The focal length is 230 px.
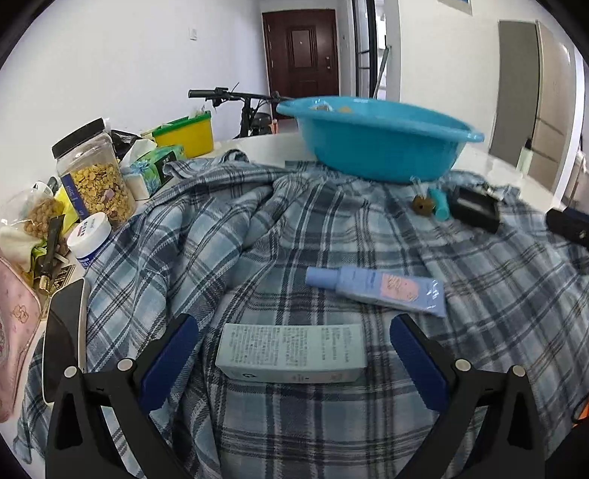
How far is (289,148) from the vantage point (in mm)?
436

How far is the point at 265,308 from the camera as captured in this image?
16.2cm

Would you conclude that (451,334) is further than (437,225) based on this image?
No

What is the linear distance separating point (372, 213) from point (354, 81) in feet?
10.79

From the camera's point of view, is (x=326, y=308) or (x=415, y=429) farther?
(x=326, y=308)

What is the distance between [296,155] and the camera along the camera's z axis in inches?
15.83

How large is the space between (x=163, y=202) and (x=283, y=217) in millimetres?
133

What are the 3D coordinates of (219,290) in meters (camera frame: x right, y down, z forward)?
(-0.051, 0.034, 0.148)

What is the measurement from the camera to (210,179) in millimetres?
234

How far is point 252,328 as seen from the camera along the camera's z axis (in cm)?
12.0

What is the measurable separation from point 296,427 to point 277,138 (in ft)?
1.72

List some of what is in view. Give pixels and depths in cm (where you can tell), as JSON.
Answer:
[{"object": "cereal jar", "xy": [94, 175]}, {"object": "pale green carton", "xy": [290, 352], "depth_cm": 10.7}, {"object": "tissue pack", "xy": [155, 167], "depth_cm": 32.8}, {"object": "yellow tub", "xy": [186, 133], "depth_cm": 41.3}, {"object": "pink pouch", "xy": [9, 332]}, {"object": "white pot", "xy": [90, 235]}]

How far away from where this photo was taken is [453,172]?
33.8 cm

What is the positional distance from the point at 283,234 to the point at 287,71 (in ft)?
13.75

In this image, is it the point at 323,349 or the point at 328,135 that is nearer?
the point at 323,349

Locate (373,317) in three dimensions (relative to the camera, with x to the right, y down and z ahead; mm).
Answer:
(56, 55, 149)

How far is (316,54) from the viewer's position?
9.796 feet

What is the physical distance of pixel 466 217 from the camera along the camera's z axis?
0.22 meters
